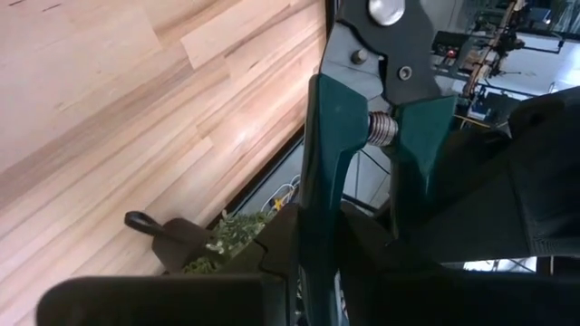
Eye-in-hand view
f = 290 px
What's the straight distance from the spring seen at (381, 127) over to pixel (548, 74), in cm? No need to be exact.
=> Just about 657 centimeters.
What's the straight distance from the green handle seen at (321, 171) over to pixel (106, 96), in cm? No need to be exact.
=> Just about 29 centimeters.
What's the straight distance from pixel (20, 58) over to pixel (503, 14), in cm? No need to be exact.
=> Just about 686 centimeters.
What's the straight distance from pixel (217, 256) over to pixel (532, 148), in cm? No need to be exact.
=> Just about 31 centimeters.
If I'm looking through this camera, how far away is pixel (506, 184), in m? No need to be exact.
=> 0.09 meters.
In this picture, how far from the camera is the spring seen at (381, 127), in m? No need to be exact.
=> The camera is 0.09 meters from the spring seen at (381, 127).
